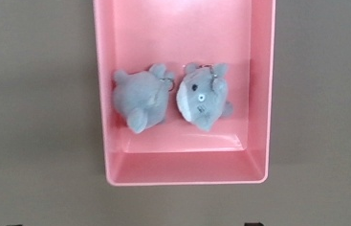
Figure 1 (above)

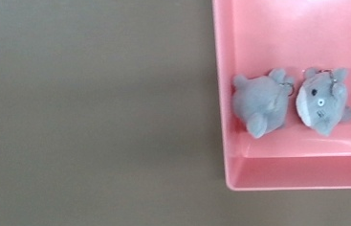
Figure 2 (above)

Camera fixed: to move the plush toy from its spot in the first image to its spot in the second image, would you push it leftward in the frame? No.
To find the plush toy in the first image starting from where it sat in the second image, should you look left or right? Left.
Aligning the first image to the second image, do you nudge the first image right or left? Right.
